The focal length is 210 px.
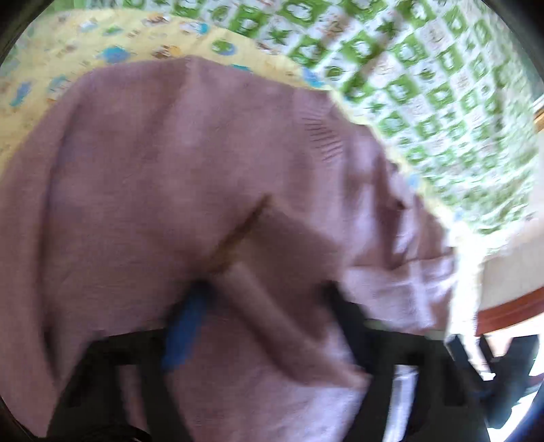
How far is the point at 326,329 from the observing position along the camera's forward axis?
120 millimetres

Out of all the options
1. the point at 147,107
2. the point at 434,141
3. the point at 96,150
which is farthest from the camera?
the point at 434,141

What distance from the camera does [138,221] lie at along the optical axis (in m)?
0.101

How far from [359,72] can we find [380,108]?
0.204 ft

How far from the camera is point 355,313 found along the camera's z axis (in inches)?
3.31

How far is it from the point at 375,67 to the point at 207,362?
12.47 inches

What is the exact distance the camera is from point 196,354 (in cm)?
9.0

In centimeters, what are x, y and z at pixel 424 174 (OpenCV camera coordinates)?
(25.9, -9.1, 27.0)

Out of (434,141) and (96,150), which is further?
(434,141)

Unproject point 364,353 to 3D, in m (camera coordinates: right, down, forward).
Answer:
(0.039, 0.050, 0.067)

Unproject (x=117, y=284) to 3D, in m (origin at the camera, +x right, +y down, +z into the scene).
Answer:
(-0.080, 0.030, 0.088)

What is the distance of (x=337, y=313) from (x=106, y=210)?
0.132 metres

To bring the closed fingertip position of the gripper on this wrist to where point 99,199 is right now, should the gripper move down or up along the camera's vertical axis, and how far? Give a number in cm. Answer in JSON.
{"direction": "up", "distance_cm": 5.1}

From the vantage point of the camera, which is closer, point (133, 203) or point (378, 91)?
point (133, 203)

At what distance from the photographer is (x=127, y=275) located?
93mm

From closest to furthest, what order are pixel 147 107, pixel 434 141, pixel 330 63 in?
pixel 147 107 → pixel 330 63 → pixel 434 141

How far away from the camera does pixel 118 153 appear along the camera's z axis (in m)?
0.098

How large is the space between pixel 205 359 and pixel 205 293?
37mm

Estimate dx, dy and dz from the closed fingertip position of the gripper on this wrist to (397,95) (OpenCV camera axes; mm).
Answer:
(170, -210, 65)

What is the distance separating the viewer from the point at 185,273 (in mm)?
109

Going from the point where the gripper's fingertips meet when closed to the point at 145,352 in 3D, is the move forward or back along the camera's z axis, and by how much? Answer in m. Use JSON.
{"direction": "back", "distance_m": 0.072}

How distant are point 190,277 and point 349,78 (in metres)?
0.269

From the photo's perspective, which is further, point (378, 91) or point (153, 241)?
point (378, 91)

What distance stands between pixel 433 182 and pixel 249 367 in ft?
1.286

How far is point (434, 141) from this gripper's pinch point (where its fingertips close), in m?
0.337

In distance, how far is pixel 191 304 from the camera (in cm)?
9.0

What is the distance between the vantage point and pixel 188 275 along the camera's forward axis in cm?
10.9
